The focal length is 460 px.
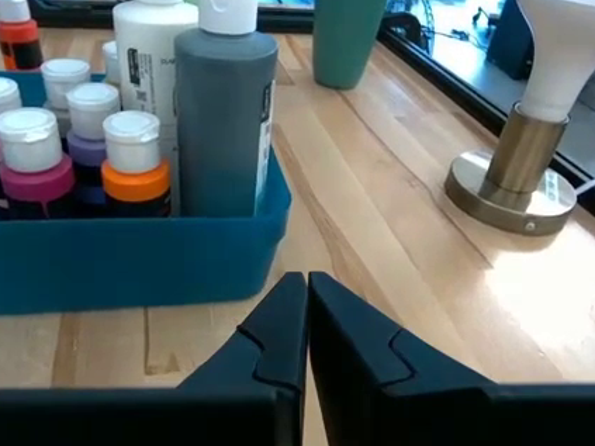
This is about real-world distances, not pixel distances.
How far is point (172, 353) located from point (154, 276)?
41 millimetres

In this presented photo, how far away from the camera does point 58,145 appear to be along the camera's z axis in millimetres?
215

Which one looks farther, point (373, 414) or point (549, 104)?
point (549, 104)

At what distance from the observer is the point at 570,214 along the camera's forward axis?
39.1cm

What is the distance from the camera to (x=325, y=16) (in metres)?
0.502

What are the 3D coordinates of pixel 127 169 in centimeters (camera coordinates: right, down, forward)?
(-8.2, -2.6, 21.5)

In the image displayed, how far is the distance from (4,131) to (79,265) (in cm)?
7.0

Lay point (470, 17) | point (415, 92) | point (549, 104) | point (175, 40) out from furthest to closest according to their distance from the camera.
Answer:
point (470, 17)
point (415, 92)
point (549, 104)
point (175, 40)

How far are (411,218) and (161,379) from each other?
8.68 inches

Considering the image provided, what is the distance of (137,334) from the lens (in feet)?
0.791

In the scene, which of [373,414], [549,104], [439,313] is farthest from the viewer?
[549,104]

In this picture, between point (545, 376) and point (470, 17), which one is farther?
point (470, 17)

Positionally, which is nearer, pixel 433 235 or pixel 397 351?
pixel 397 351

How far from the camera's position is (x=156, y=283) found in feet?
0.790

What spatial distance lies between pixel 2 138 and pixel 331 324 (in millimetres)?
192

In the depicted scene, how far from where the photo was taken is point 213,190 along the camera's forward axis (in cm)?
24.2

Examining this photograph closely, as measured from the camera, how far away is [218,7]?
0.649 ft

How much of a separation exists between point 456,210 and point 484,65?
3.773 metres

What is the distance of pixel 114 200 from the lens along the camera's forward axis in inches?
8.67

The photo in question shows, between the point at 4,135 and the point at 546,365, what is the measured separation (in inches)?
11.89

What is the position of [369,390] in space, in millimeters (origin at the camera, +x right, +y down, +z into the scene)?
(10, 23, 63)

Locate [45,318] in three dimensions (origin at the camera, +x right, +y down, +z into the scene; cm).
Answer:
(-13.6, 5.2, 24.0)

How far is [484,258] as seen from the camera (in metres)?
0.330
